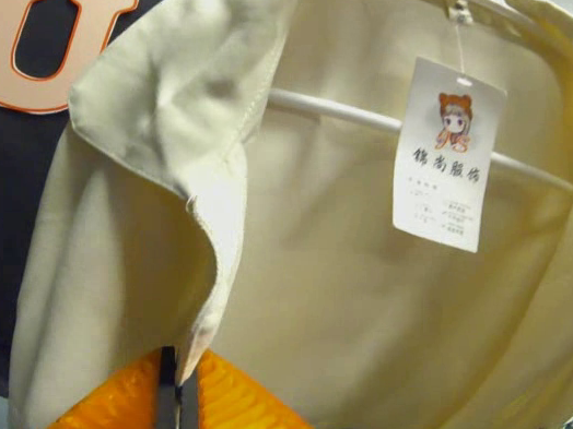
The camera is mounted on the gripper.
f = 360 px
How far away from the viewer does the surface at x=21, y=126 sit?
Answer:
49.4 cm
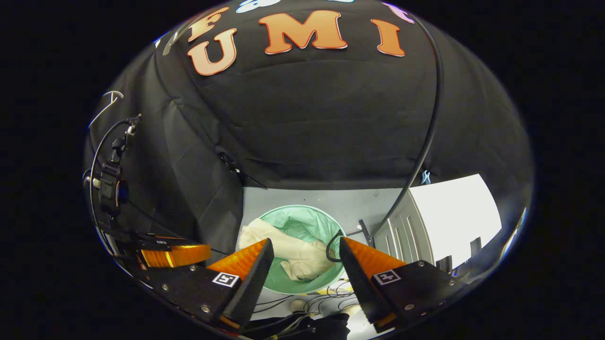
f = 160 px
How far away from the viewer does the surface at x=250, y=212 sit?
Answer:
114.4 cm
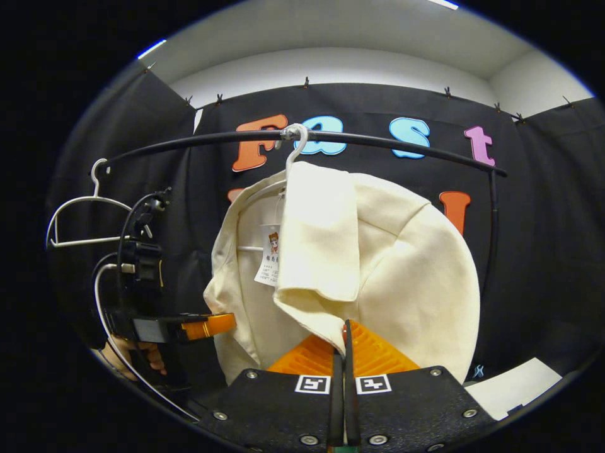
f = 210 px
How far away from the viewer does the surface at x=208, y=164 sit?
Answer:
99.9 cm
